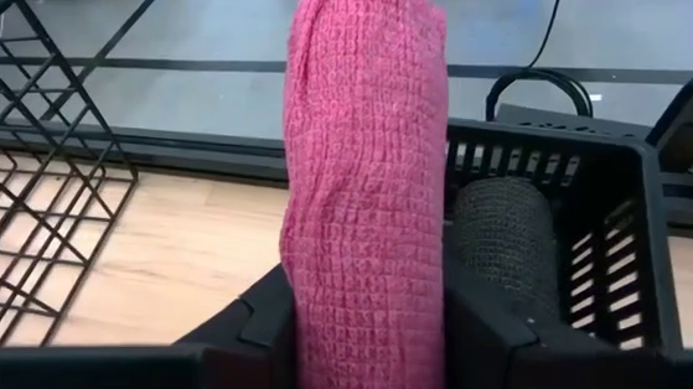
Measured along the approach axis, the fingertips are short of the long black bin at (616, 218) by 3.7cm.
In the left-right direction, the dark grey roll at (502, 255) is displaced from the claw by 5.2cm to the right.
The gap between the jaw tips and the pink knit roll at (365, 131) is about 4.6cm.
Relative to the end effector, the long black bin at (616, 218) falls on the right.
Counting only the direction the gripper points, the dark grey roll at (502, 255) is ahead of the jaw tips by 2.8cm.
